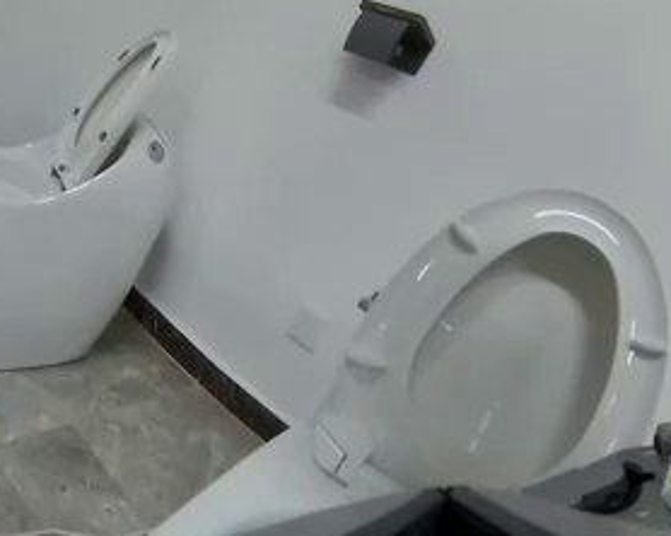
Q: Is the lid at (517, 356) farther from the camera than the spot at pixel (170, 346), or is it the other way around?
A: The spot at pixel (170, 346)
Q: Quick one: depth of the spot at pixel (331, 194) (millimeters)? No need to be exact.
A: 897 millimetres
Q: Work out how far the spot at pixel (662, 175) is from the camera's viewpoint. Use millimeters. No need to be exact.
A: 549 millimetres
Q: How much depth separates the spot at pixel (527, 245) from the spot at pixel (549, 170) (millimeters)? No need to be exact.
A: 270 millimetres
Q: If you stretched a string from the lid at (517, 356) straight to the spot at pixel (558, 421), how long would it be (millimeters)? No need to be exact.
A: 96 millimetres
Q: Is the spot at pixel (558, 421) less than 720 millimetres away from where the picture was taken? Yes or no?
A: Yes
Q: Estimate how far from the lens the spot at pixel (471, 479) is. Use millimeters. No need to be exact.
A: 369 millimetres
